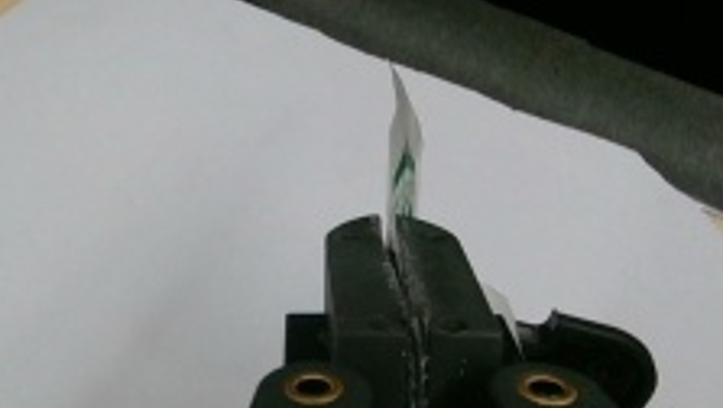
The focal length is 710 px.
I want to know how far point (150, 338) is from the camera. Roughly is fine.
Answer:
About 32 cm.
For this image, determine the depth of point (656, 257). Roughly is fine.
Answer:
About 39 cm.
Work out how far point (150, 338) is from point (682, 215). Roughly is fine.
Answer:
About 30 cm.
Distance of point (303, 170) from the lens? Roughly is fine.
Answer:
About 40 cm.
